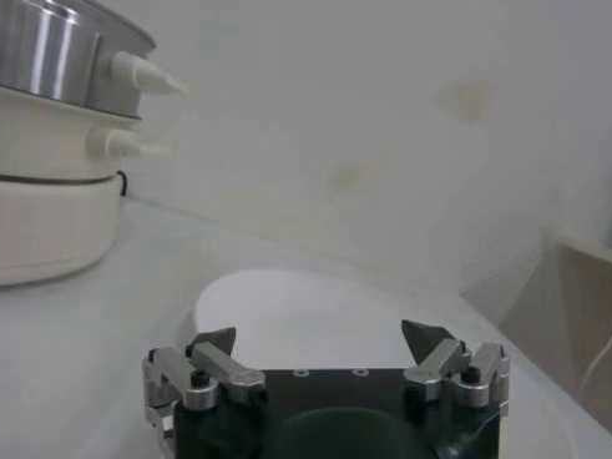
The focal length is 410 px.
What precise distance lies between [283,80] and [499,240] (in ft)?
1.527

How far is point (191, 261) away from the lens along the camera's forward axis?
1.635ft

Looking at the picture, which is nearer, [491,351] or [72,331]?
[491,351]

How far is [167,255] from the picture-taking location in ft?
1.618

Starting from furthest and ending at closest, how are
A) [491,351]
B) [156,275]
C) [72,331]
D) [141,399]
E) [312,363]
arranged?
1. [156,275]
2. [312,363]
3. [72,331]
4. [141,399]
5. [491,351]

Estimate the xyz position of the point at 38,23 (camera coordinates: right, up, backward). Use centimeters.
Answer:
(-17.4, 13.3, -26.4)

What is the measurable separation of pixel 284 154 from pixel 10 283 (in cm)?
45.7

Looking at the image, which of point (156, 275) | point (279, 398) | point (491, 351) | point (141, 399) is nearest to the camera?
point (279, 398)

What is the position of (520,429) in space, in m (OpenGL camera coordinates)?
(0.168, -0.156, -0.317)

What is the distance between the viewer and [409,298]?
625 millimetres

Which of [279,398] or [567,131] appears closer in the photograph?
[279,398]

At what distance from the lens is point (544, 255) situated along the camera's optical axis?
74.0 centimetres

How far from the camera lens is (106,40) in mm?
307

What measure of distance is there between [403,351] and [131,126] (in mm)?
337

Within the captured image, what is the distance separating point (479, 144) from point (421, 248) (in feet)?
0.661

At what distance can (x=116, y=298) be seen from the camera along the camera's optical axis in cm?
35.8

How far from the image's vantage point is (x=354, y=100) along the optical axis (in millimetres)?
679

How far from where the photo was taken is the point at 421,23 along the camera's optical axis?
65.9 cm

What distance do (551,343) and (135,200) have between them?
0.803 m

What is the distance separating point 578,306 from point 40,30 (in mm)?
880

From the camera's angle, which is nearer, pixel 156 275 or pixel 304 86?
pixel 156 275

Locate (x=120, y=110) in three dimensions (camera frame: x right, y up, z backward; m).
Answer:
(-0.157, 0.100, -0.344)

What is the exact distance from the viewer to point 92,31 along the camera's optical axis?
29.4cm
